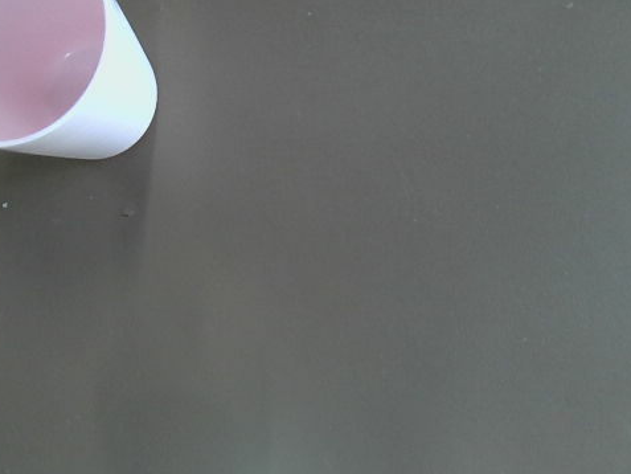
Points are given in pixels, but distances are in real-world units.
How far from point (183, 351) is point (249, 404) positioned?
0.037 metres

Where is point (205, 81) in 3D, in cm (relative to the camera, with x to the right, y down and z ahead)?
(-4.9, -7.0, 27.3)

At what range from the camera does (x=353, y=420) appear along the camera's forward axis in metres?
0.262

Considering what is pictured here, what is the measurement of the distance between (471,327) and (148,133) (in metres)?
0.165

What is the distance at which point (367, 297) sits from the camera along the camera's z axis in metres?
0.265

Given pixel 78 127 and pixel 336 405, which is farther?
pixel 336 405

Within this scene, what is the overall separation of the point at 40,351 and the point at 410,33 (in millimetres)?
217

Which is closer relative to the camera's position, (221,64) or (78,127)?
(78,127)

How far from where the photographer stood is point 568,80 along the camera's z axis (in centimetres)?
26.5

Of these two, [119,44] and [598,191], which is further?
[598,191]

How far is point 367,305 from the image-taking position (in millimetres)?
264

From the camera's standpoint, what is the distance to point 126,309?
0.269 m

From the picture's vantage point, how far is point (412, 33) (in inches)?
10.61

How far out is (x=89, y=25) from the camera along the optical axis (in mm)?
262

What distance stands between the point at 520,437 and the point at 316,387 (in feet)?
0.285

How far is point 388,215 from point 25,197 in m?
0.165

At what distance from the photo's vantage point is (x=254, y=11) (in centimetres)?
27.3

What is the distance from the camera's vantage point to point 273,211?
0.881ft

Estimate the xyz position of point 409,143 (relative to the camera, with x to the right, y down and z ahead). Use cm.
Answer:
(4.0, -4.0, 26.7)

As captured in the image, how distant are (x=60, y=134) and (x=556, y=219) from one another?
0.197m

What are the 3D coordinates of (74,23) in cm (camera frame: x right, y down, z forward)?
(-10.3, -9.2, 25.9)
